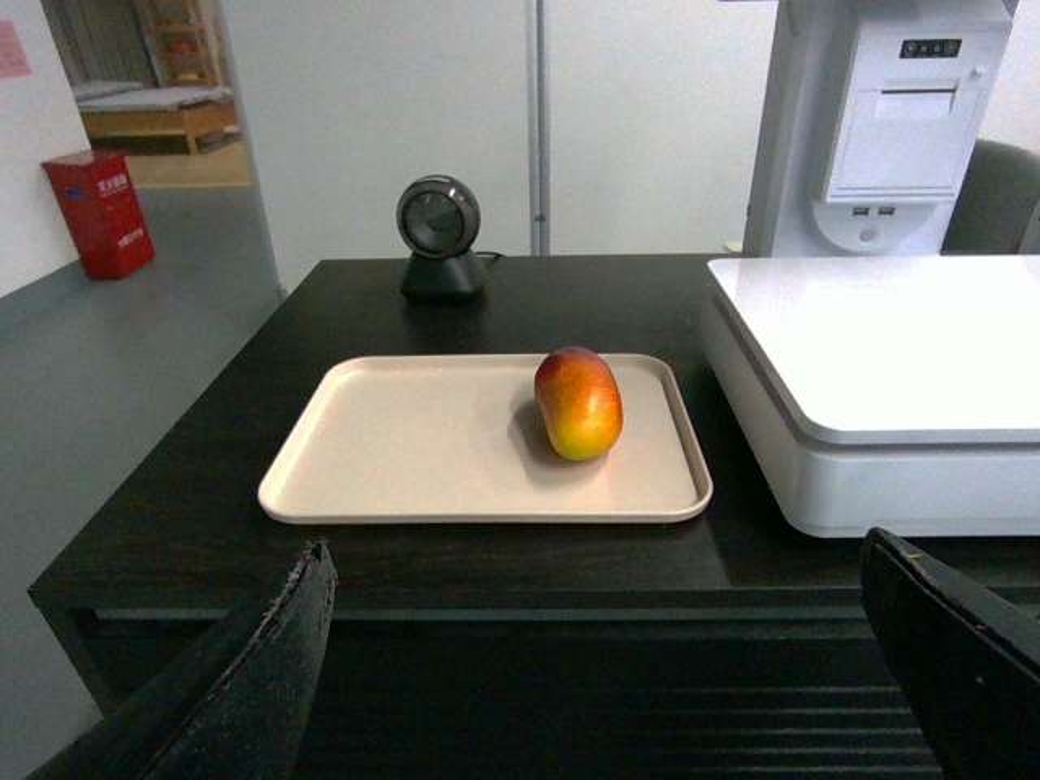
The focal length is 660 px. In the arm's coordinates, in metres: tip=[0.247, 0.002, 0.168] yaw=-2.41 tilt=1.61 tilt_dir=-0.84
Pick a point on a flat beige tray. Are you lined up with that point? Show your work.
Flat beige tray: at (423, 463)
Spot straight below the gripper: below the picture
Offset right in the picture ~ -0.090 m
Offset up in the picture ~ 0.322 m
Picture right, in the arm's axes = (cos(yaw), sin(yaw)) = (cos(-2.41), sin(-2.41)) = (-0.744, -0.668)
Picture up, in the arm's axes = (-sin(yaw), cos(yaw)) = (0.668, -0.744)
Move = offset right * picture right + offset up * picture up = -0.090 * (-0.744, -0.668) + 0.322 * (0.668, -0.744) = (0.282, -0.179) m
New position = tip + move = (0.247, 0.002) + (0.282, -0.179) = (0.529, -0.177) m
Distance to move = sqrt(0.282**2 + (-0.179)**2) = 0.334 m
Lined up (within 0.02 m)? 0.334 >= 0.02, so no
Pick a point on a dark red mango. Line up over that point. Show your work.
Dark red mango: at (579, 405)
Spot straight below the gripper: below the picture
Offset right in the picture ~ 0.022 m
Offset up in the picture ~ 0.318 m
Picture right, in the arm's axes = (cos(yaw), sin(yaw)) = (cos(-2.41), sin(-2.41)) = (-0.744, -0.668)
Picture up, in the arm's axes = (-sin(yaw), cos(yaw)) = (0.668, -0.744)
Move = offset right * picture right + offset up * picture up = 0.022 * (-0.744, -0.668) + 0.318 * (0.668, -0.744) = (0.196, -0.251) m
New position = tip + move = (0.247, 0.002) + (0.196, -0.251) = (0.443, -0.249) m
Distance to move = sqrt(0.196**2 + (-0.251)**2) = 0.318 m
Already lined up (within 0.02 m)? 0.318 >= 0.02, so no
